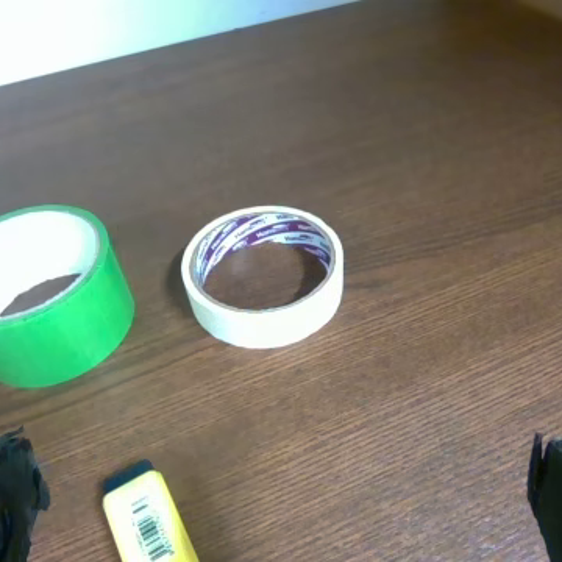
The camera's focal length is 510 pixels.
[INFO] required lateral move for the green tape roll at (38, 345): Left.
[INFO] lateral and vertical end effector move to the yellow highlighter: Left 58 millimeters and down 97 millimeters.
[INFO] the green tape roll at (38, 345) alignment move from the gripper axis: Left 120 millimeters and down 57 millimeters.
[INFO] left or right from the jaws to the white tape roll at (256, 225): Left.
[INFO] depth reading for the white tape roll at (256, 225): 316 millimeters.
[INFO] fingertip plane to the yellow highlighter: 71 millimeters.
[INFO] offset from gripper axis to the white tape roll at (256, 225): Left 22 millimeters and down 30 millimeters.
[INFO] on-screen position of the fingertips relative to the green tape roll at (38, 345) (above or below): Below.
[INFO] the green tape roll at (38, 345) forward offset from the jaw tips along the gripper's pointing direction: 132 millimeters.
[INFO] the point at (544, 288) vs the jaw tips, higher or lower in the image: Higher.
